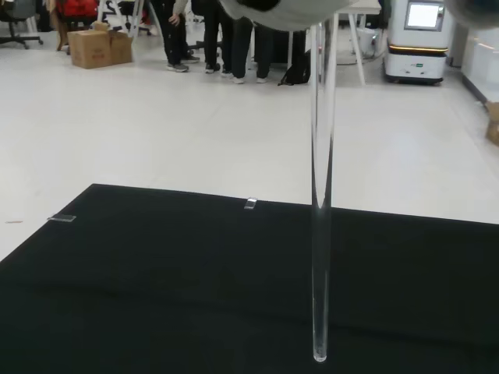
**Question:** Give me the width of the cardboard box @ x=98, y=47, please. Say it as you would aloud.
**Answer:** four hundred fifteen millimetres

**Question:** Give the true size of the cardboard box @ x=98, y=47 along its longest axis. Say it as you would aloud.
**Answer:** five hundred ninety-four millimetres

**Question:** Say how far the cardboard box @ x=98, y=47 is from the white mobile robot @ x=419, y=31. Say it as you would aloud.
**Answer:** two thousand nine hundred fifty-eight millimetres

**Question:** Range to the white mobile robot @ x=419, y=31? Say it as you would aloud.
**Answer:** four thousand one hundred sixty millimetres

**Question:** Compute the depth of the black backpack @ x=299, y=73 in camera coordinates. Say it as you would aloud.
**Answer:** four thousand three hundred forty-one millimetres

